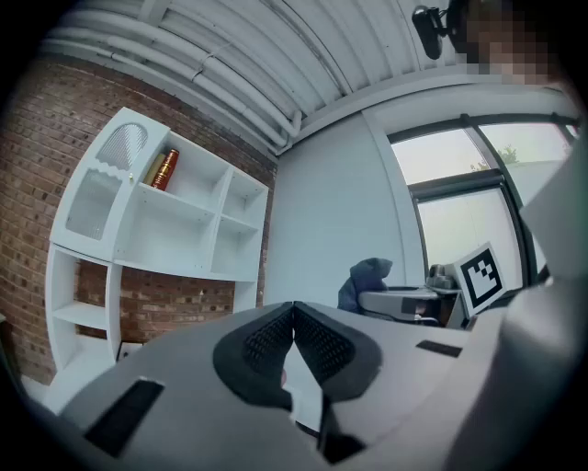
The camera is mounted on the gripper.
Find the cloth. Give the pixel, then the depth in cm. (365,281), 17.7 cm
